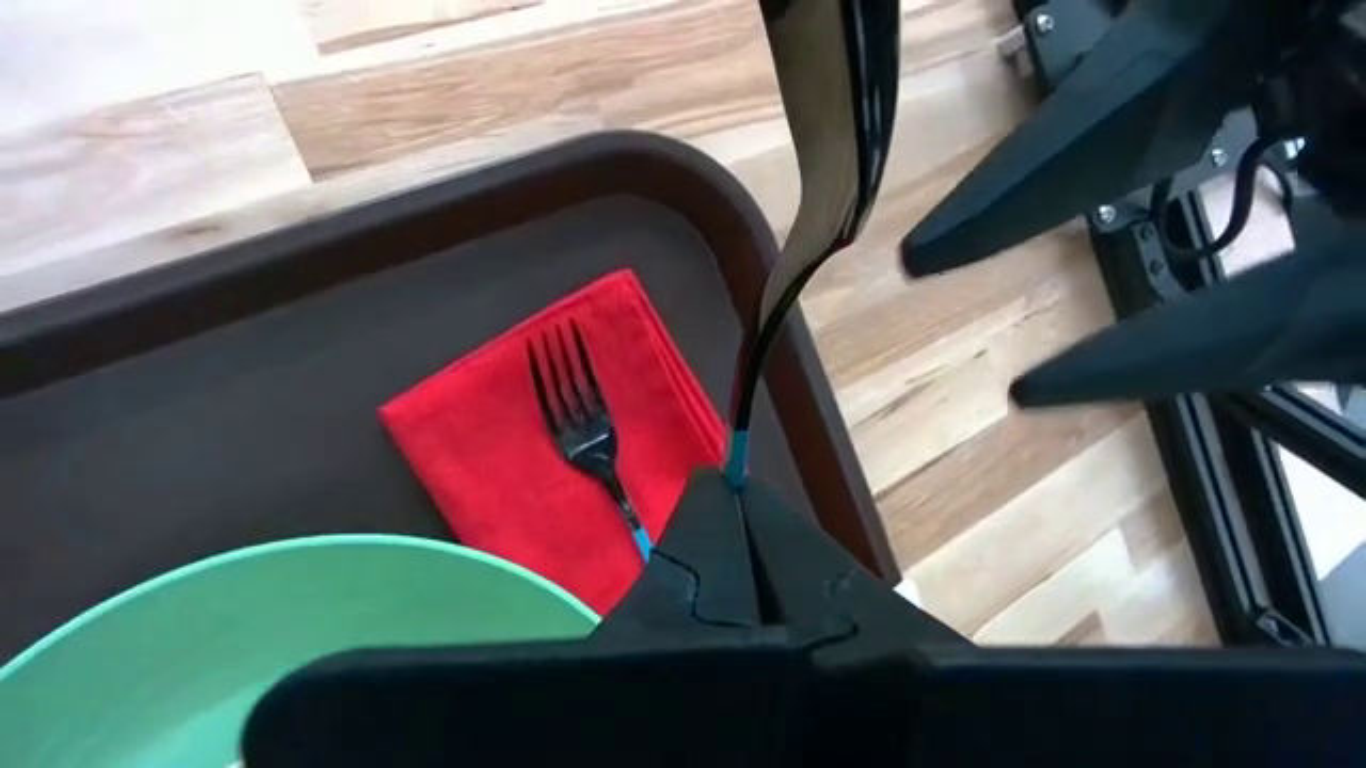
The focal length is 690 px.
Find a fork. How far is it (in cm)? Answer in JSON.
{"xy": [570, 402], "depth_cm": 28.2}
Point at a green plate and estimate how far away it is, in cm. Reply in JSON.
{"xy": [131, 692], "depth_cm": 21.7}
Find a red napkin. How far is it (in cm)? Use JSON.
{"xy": [528, 510], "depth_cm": 27.7}
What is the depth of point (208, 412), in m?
0.240
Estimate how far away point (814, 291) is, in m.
0.334
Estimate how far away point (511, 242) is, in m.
0.279
